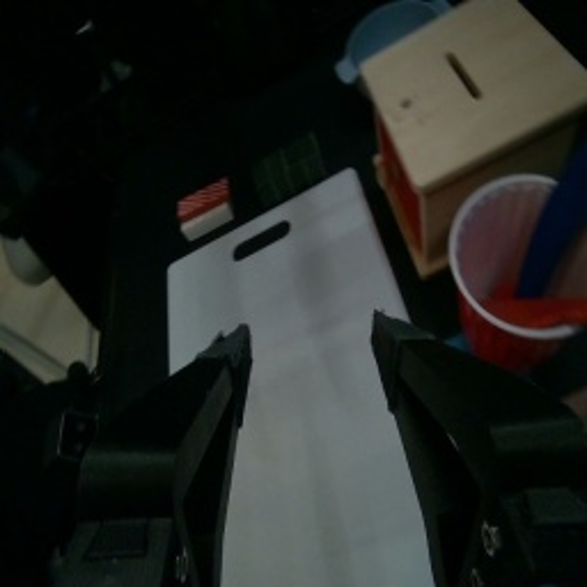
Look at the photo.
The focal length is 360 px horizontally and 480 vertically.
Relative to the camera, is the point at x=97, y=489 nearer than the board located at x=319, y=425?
yes
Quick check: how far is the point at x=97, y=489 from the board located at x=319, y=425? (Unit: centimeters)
My estimate is 29.2 centimeters.
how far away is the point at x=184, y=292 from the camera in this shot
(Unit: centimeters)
Roughly 48.9 centimeters.
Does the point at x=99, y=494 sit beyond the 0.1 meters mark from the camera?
no
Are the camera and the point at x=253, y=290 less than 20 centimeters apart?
no
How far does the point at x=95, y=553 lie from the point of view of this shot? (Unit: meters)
The point at x=95, y=553 sits about 0.067 meters away.
